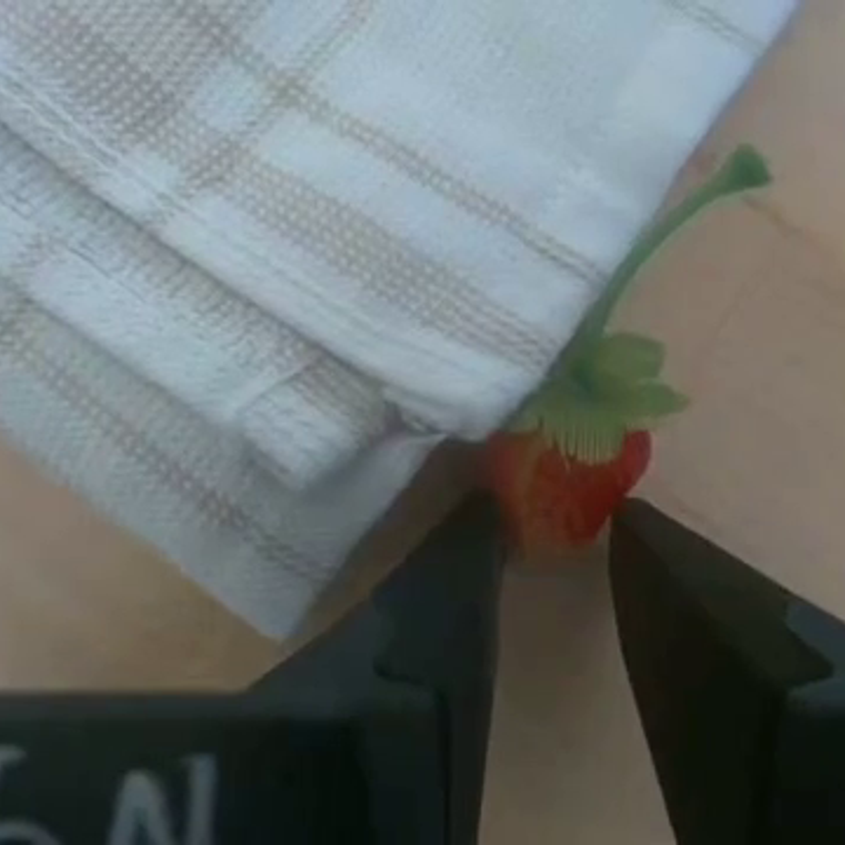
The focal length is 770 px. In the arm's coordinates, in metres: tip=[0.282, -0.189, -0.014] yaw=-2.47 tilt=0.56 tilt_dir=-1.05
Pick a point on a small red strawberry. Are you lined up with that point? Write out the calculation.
Small red strawberry: pixel (557, 480)
Going straight down, the gripper lands at: (547, 548)
Error right in the picture ≈ 0.001 m
Error up in the picture ≈ 0.009 m
Picture right, in the arm's axes = (cos(yaw), sin(yaw)) = (cos(-2.47), sin(-2.47)) = (-0.783, -0.622)
Picture up, in the arm's axes = (-sin(yaw), cos(yaw)) = (0.622, -0.783)
Move = error right × picture right + error up × picture up = 0.001 × (-0.783, -0.622) + 0.009 × (0.622, -0.783) = (0.005, -0.008) m
Goal = tip + move = (0.282, -0.189) + (0.005, -0.008) = (0.287, -0.197) m
Length of the move = √(0.005² + (-0.008)²) = 0.009 m
Lined up (within 0.02 m)? 0.009 < 0.02, so yes
